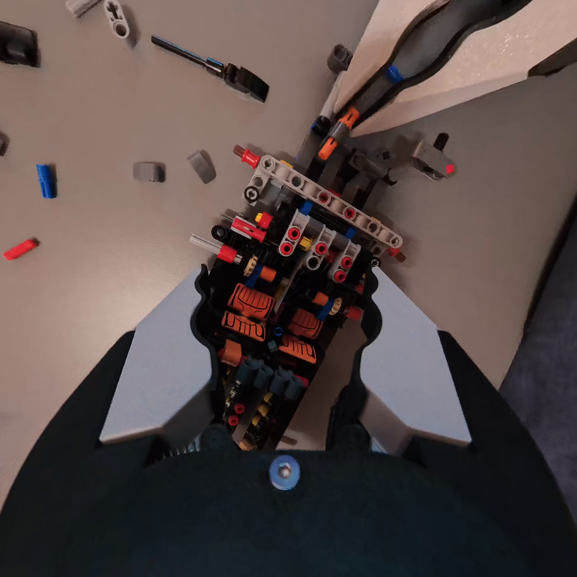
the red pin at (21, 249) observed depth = 13.5 cm
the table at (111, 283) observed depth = 15.0 cm
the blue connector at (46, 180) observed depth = 13.1 cm
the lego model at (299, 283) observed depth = 13.7 cm
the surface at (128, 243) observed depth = 14.8 cm
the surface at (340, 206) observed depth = 13.6 cm
